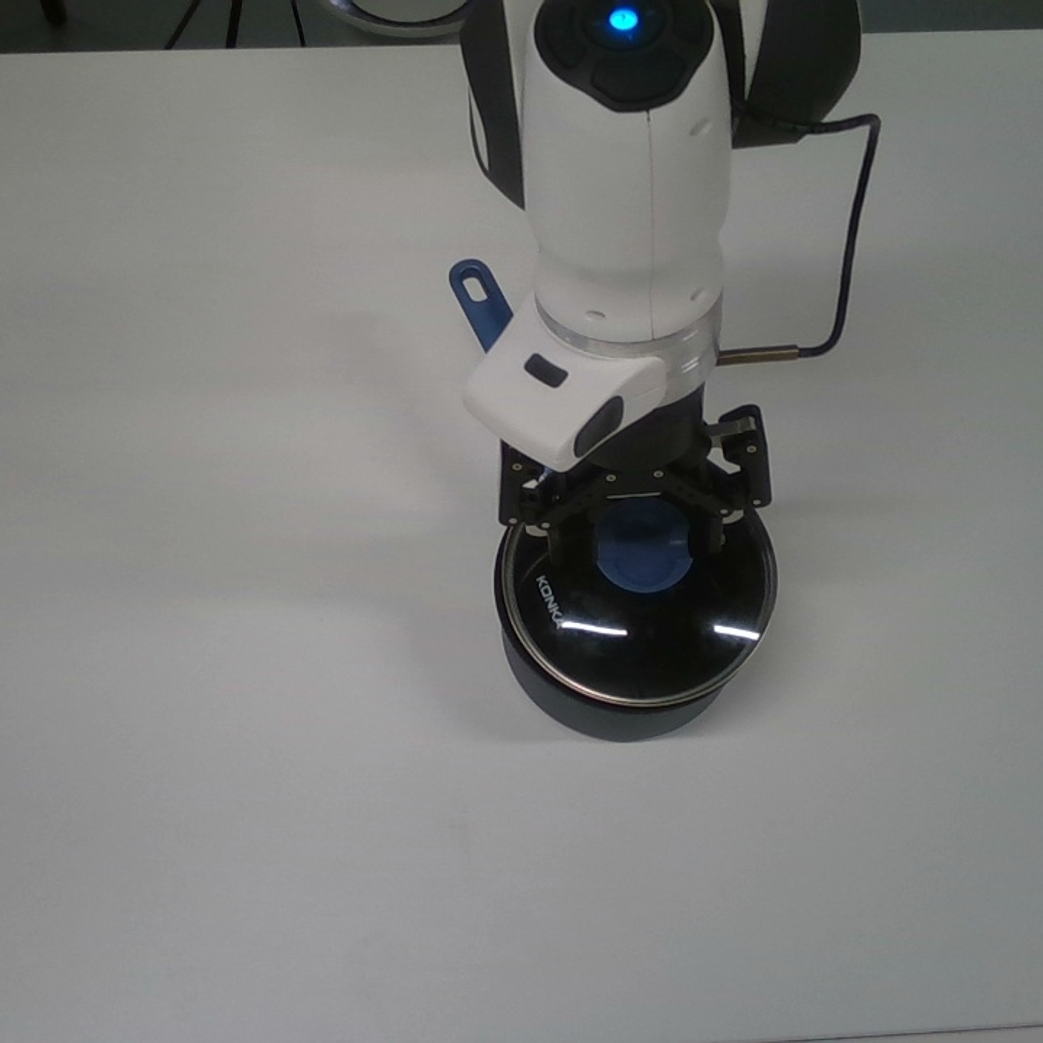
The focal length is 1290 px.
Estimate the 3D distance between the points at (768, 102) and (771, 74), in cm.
1.3
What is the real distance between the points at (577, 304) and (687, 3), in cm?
13.0
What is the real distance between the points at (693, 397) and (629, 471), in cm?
5.1
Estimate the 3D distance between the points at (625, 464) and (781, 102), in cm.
18.4
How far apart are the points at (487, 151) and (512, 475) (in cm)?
18.3
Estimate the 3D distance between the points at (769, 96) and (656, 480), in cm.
20.3
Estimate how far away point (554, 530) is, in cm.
73.3
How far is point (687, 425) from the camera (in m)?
0.64
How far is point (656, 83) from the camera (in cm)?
47.6
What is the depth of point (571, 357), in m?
0.58
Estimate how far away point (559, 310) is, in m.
0.57
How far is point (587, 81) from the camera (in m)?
0.48
